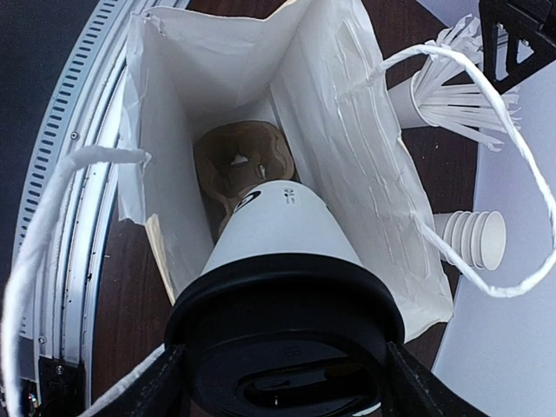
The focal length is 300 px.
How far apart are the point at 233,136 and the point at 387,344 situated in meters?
0.33

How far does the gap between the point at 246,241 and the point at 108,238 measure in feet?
0.96

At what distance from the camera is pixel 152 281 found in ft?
1.12

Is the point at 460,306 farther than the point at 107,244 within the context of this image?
Yes

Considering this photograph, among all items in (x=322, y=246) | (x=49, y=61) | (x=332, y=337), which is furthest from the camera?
(x=49, y=61)

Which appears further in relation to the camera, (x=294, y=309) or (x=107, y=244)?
(x=107, y=244)

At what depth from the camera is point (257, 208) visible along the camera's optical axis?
0.466ft

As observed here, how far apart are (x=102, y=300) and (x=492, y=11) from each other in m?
0.49

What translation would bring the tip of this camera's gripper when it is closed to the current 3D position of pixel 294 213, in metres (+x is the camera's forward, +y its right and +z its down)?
(0.038, 0.004, -0.052)

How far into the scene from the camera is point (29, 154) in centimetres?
27.2

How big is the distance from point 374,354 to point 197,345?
2.05 inches

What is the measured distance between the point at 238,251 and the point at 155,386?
0.176 ft

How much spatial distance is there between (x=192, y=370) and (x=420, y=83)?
1.326ft

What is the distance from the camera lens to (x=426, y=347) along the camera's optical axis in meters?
0.56

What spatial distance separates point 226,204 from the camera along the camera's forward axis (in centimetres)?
37.5

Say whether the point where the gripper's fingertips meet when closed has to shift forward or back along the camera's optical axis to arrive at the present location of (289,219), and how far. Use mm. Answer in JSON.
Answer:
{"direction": "forward", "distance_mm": 30}

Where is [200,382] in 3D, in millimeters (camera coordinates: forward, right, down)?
(79, -26, 56)

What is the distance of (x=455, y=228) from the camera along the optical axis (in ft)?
1.26

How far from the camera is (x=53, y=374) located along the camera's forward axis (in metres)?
0.28

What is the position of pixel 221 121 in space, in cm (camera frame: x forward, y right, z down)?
(36.0, -7.7, -10.9)

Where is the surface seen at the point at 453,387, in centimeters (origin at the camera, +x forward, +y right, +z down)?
(53.4, 41.1, 43.4)

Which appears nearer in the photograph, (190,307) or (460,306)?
(190,307)

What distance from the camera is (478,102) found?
13.81 inches

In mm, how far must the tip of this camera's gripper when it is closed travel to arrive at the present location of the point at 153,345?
332

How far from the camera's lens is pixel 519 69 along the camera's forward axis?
148 millimetres

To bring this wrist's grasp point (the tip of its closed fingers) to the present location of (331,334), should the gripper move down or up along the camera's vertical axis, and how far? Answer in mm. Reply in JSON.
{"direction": "up", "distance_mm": 21}

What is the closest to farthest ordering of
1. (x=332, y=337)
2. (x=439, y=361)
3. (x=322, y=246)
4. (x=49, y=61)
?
(x=332, y=337), (x=322, y=246), (x=49, y=61), (x=439, y=361)
